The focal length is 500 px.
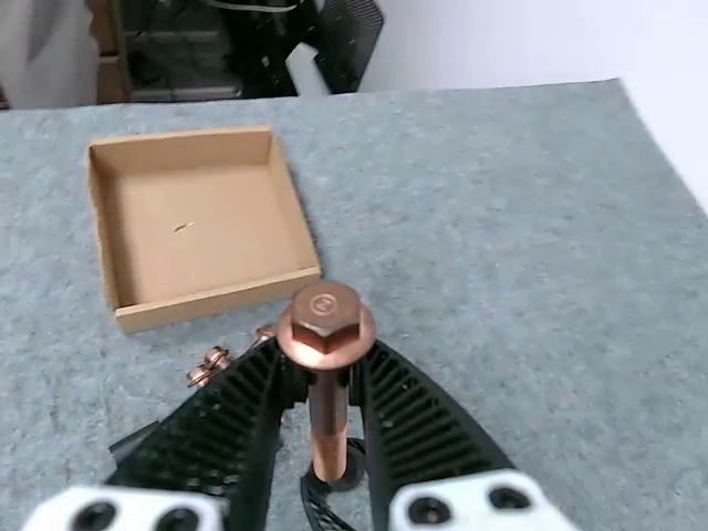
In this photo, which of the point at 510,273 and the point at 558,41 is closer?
the point at 510,273

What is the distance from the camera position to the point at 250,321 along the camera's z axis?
42.5cm

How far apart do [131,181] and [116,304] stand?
5.15 inches

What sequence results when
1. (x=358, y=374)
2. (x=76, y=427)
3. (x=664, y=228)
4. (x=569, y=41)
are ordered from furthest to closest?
(x=569, y=41)
(x=664, y=228)
(x=76, y=427)
(x=358, y=374)

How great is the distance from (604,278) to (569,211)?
0.084 m

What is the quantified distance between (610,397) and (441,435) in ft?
1.411

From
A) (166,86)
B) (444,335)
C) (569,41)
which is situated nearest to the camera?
(444,335)

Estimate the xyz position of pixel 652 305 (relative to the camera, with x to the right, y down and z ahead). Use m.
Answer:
(0.318, 0.047, 0.514)

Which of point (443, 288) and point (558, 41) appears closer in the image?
point (443, 288)

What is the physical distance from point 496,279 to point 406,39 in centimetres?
78.6

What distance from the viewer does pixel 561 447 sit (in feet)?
1.361

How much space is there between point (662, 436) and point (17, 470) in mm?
509

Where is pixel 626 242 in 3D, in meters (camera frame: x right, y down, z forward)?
(0.314, -0.019, 0.554)

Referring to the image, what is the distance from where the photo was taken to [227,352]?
39.7 cm

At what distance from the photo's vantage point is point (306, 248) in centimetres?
43.9

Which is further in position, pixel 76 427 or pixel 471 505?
pixel 76 427

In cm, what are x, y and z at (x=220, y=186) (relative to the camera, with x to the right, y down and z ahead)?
(-11.6, -7.1, 48.8)

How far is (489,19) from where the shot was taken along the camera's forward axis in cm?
87.4

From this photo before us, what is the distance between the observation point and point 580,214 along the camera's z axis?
0.562 meters

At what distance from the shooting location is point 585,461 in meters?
0.412

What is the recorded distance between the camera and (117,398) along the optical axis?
375 mm

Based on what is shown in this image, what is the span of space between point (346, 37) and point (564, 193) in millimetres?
895

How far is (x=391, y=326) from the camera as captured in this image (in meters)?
0.448
